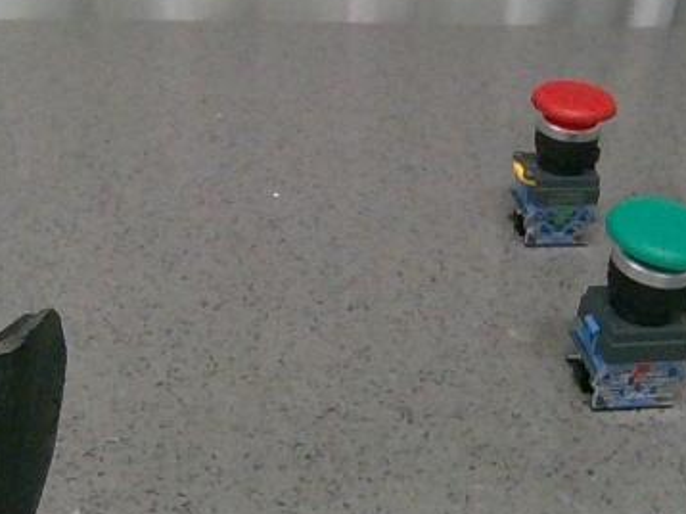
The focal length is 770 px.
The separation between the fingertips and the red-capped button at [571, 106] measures 28cm.
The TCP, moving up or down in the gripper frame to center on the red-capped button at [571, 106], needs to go 8cm down.
